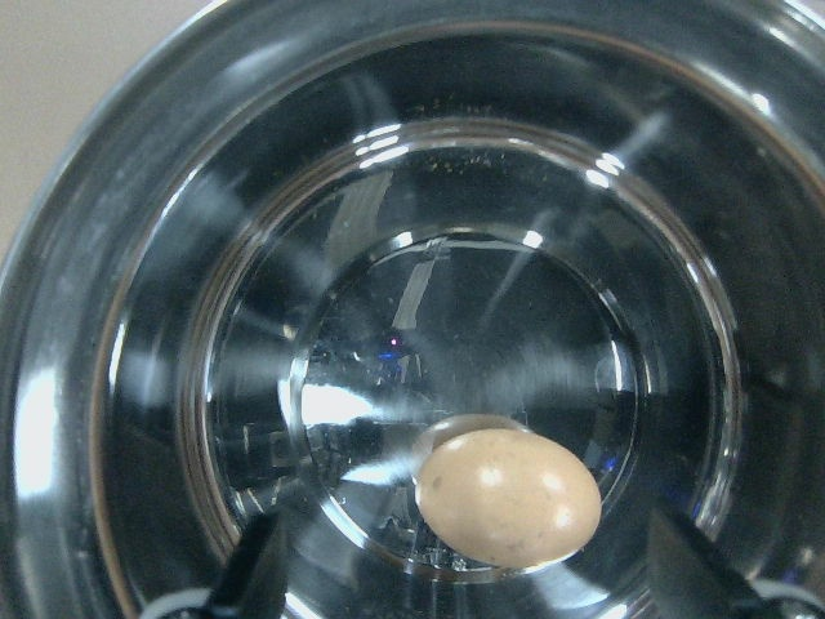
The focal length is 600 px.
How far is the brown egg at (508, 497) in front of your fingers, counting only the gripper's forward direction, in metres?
0.023 m
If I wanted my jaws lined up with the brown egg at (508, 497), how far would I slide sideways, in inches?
0.6 in to the right
